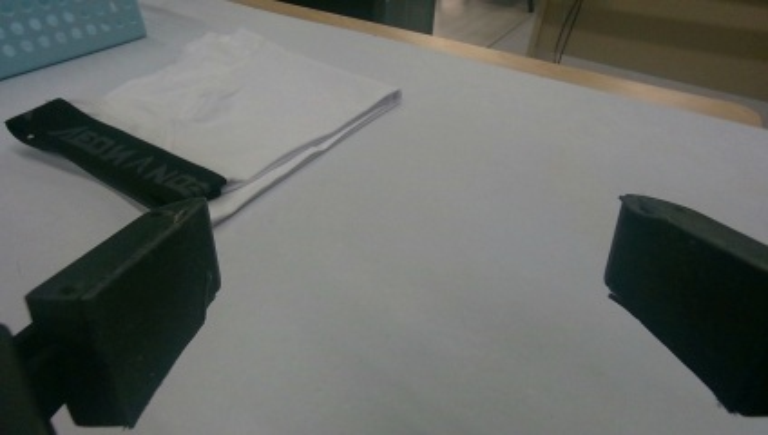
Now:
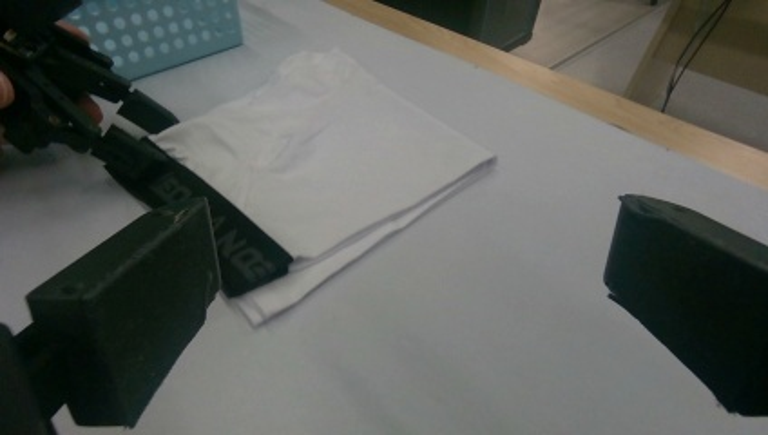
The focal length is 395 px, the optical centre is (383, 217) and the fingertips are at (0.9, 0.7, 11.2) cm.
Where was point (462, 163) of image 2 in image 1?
[370, 98]
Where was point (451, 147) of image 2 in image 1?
[360, 88]
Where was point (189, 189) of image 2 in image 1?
[111, 139]
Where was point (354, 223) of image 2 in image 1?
[279, 150]
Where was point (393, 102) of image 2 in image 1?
[303, 62]
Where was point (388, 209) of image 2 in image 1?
[308, 137]
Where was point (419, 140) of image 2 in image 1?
[330, 86]
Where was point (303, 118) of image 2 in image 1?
[217, 81]
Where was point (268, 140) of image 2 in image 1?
[186, 99]
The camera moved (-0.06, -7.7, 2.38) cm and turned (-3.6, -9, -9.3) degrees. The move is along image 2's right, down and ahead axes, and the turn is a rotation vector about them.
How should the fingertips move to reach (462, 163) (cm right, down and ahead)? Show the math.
Match in image 1: (370, 98)
Lens distortion: small
With the camera's turn undone = (370, 98) rotated by (3.6, 9, 9.3) degrees = (455, 73)
Parallax in y = 73 - 163 = -90 px
Pixels from centre = 73 - 217 = -144 px
Depth = (focal length * move down - pixels from centre * move ahead) / parallax = (395 * (-7.7) - (-144) * 2.38) / (-90) = (-3041.5 - (-342.72)) / (-90) = -2698.78 / (-90) = 30.0 cm
Right of the camera = (x - centre x) * depth / focal length = (462 - 383) * 30.0 / 395 = 6.0 cm
Down from the camera = (y - centre y) * depth / focal length = (163 - 217) * 30.0 / 395 = -4.1 cm
Offset = (right, down, depth) - fingertips = (6.0, -4.1, 30.0) - (0.9, 0.7, 11.2) = (5.1, -4.8, 18.8) cm
Between the fingers? no
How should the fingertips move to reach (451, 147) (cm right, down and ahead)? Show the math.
Match in image 1: (360, 88)
Lens distortion: small
With the camera's turn undone = (360, 88) rotated by (3.6, 9, 9.3) degrees = (446, 62)
Parallax in y = 62 - 147 = -85 px
Pixels from centre = 62 - 217 = -155 px
Depth = (focal length * move down - pixels from centre * move ahead) / parallax = (395 * (-7.7) - (-155) * 2.38) / (-85) = (-3041.5 - (-368.9)) / (-85) = -2672.6 / (-85) = 31.4 cm
Right of the camera = (x - centre x) * depth / focal length = (451 - 383) * 31.4 / 395 = 5.4 cm
Down from the camera = (y - centre y) * depth / focal length = (147 - 217) * 31.4 / 395 = -5.6 cm
Offset = (right, down, depth) - fingertips = (5.4, -5.6, 31.4) - (0.9, 0.7, 11.2) = (4.5, -6.3, 20.2) cm
Between the fingers? no
